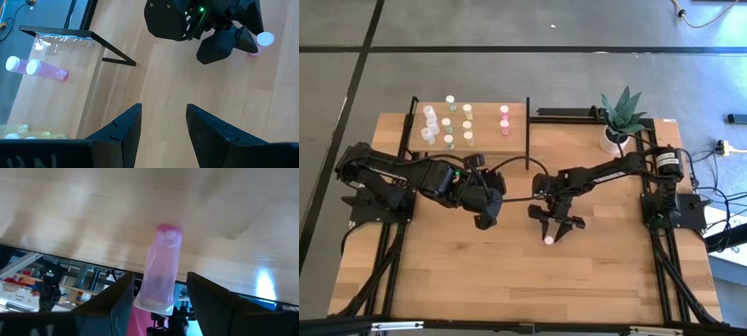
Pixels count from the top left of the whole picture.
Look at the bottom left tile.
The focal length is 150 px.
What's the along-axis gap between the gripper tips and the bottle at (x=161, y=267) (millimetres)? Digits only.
7

